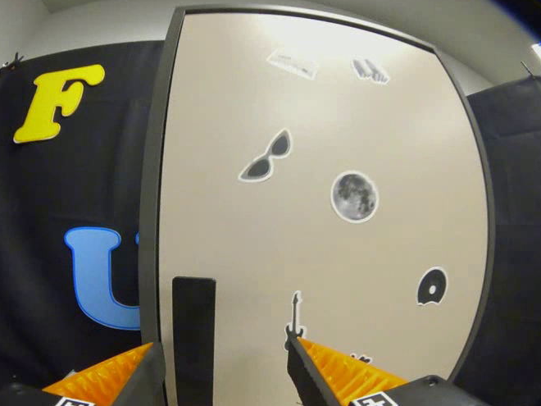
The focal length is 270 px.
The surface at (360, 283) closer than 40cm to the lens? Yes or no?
Yes.
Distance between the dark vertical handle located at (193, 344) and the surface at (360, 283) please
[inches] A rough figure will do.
~6in.
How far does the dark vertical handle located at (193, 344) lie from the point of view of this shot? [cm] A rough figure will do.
~17cm.
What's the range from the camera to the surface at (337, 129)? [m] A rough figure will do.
~0.24m.
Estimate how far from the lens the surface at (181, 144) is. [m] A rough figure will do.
~0.21m.
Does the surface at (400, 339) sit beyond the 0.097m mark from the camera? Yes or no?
Yes.
